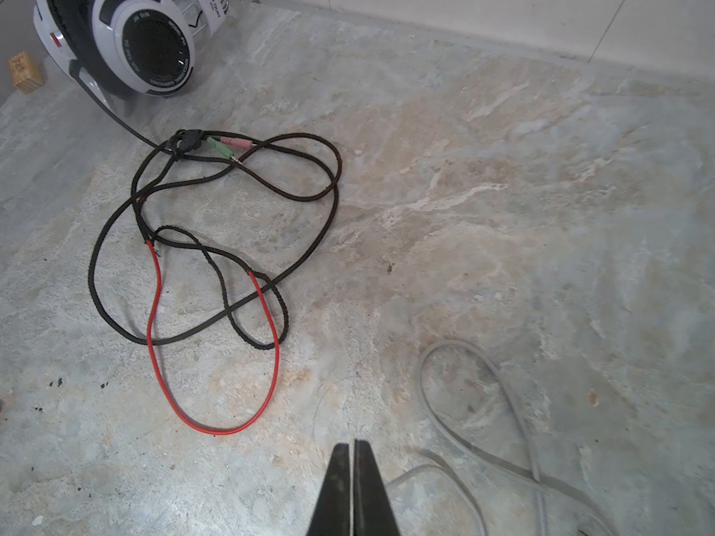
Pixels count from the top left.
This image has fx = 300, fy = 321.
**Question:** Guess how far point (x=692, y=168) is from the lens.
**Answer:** 278 mm, roughly.

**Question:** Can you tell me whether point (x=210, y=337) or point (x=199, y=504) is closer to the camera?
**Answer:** Closer: point (x=199, y=504)

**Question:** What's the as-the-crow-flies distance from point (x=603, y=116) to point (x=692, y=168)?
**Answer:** Estimated: 84 mm.

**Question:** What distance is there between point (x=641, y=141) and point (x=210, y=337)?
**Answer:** They're about 433 mm apart.

